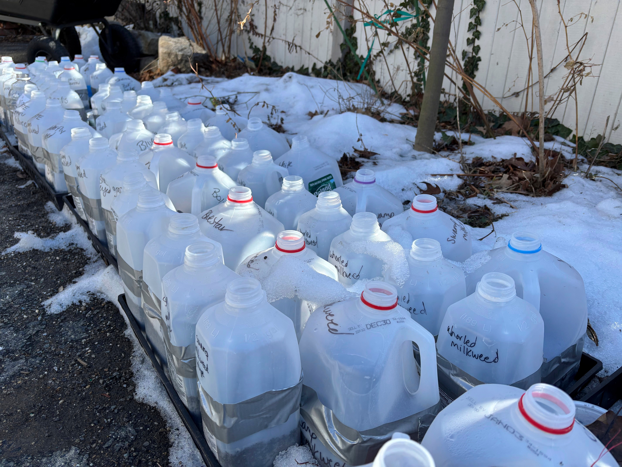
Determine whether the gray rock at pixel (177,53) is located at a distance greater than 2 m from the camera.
Yep
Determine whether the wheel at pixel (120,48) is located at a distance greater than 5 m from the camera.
Nope
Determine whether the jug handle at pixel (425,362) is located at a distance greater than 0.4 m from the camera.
Yep
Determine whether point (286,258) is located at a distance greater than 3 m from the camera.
Nope
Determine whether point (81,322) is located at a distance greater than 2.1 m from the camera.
Nope
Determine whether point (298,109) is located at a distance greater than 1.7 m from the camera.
Yep
